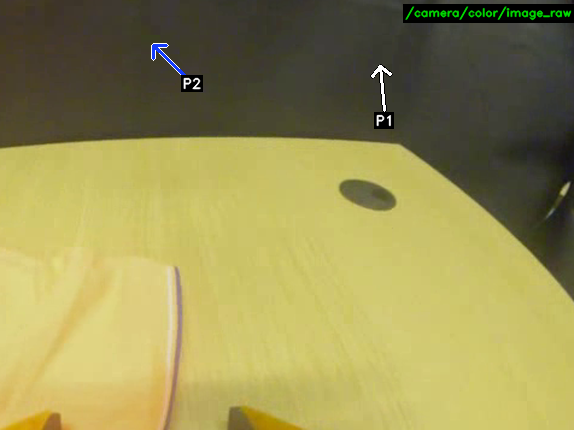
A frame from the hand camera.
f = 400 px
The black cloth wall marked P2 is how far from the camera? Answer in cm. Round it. Roughly 34 centimeters.
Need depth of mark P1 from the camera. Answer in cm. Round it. Approximately 43 centimeters.
